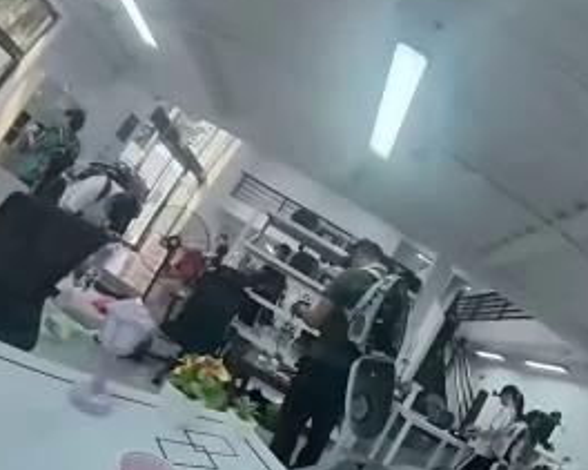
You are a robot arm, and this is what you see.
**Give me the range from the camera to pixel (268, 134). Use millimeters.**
4115 millimeters.

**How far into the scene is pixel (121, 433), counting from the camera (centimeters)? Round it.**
45 centimeters.

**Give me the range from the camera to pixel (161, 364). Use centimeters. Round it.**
263 centimeters.

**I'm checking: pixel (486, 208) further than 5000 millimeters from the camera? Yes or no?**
No.

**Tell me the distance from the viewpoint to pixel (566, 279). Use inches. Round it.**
107 inches.

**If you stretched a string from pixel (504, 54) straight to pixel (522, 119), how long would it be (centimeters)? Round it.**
47 centimeters.

